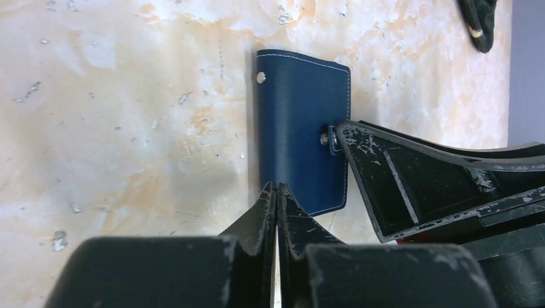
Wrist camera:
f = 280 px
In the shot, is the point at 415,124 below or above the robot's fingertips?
The point at 415,124 appears above the robot's fingertips in the shot.
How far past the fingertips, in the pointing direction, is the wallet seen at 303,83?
Still 0.071 m.
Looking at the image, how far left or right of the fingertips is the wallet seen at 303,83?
It comes to 0.017 m to the right.
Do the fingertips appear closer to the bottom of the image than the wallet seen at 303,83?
Yes.
